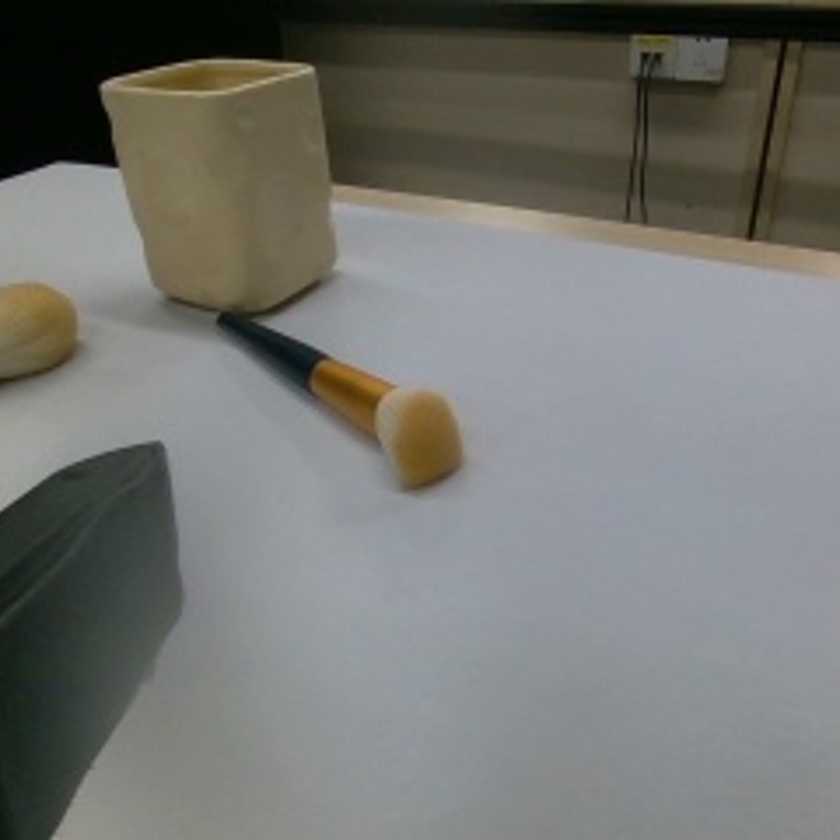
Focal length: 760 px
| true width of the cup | 0.10 metres |
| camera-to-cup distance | 0.34 metres |
